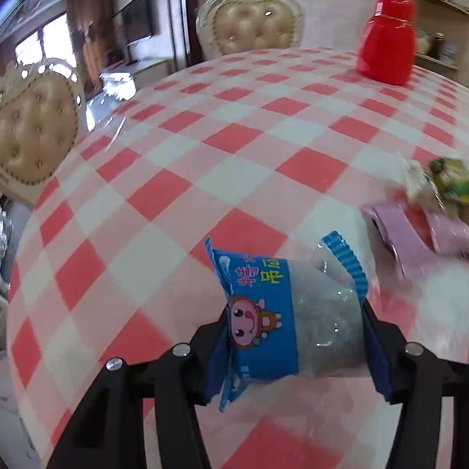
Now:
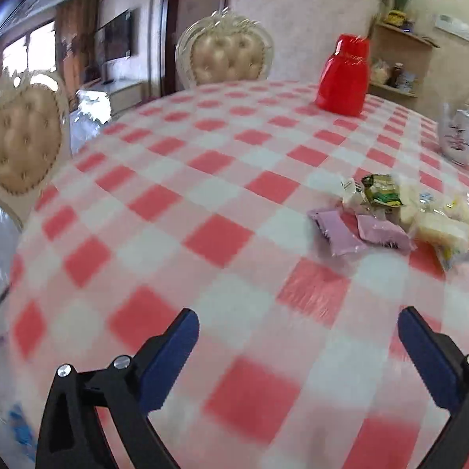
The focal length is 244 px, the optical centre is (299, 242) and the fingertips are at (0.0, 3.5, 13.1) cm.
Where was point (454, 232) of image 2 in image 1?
out of view
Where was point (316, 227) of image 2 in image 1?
[374, 229]
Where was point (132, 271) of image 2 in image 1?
[125, 291]
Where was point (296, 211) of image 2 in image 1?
[345, 204]
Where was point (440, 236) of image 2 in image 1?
out of view
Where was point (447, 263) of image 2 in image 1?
out of view
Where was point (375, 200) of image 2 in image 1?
[447, 194]
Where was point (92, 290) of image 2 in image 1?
[83, 311]
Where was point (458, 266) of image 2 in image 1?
out of view
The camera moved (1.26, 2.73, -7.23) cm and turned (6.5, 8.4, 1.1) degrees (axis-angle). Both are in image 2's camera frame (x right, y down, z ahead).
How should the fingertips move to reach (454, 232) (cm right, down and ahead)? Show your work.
Same point in image 1: out of view, so can't triangulate
Depth ≈ 24.9 cm
Right of the camera ≈ 18.7 cm
Down from the camera ≈ -1.2 cm
Offset = (right, down, depth) - fingertips = (18.7, -1.2, 24.9) - (0.0, 3.5, 13.1) = (18.7, -4.7, 11.8) cm
Between the fingers? no
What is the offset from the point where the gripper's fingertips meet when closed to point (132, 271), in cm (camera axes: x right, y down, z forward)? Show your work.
Same point in image 1: (125, 291)
Lens distortion: noticeable, but triangulation still works here
Corrected for the turn = (125, 291) rotated by (-6.5, -8.4, -1.1) degrees = (58, 334)
Shift in x = 58 - 132 = -74 px
Pixels from centre = 58 - 299 = -241 px
Depth = (focal length × move right - pixels from centre × move ahead) / shift = (244 × 1.26 - (-241) × (-7.23)) / (-74) = (307.44 - 1742.43) / (-74) = -1434.99 / (-74) = 19.4 cm
Right of the camera ≈ -16.1 cm
Down from the camera ≈ 2.8 cm
Offset = (right, down, depth) - fingertips = (-16.1, 2.8, 19.4) - (0.0, 3.5, 13.1) = (-16.1, -0.7, 6.3) cm
Between the fingers? no
